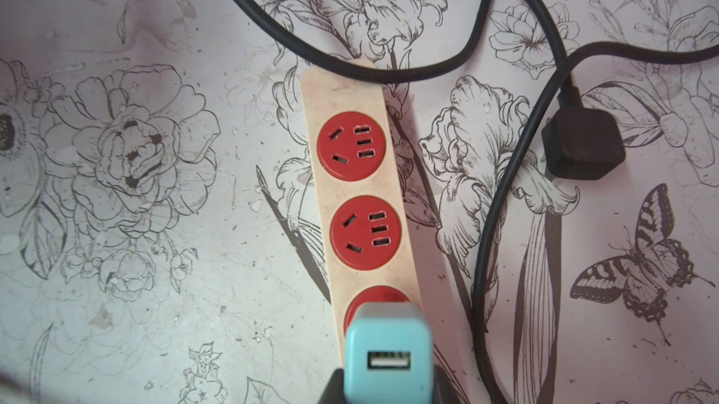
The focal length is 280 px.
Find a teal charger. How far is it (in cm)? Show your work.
Pixel: (390, 344)
Endpoints: (344, 386), (433, 388)
Size in pixels = √((433 - 344)² + (388 - 386)²) = 89 px
Physical size ≈ 2.5 cm
Depth = focal length × physical size / size in pixels = 280 × 2.5 / 89 = 7.9 cm
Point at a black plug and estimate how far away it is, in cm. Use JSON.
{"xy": [583, 144], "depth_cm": 15.2}
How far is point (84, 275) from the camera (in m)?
0.167
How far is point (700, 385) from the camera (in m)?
0.176
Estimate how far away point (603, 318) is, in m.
0.178
